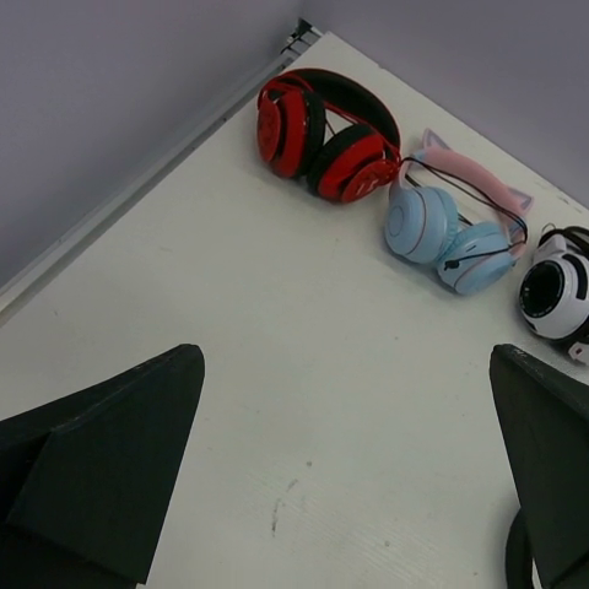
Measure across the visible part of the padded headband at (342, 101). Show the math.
Actual span ≈ 14.5 cm
Endpoints: (279, 76), (395, 123)
Apparent span = √((395 − 279)² + (123 − 76)²) = 125 px
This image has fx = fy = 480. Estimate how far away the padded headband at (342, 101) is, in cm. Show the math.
Distance = focal length × actual span / apparent span = 480 × 14.5 / 125 = 55.7 cm
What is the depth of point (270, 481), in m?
0.39
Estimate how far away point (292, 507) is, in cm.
38.3
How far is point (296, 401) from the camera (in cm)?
42.2
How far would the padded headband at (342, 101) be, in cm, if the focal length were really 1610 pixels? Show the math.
Distance = focal length × actual span / apparent span = 1610 × 14.5 / 125 = 186.8 cm
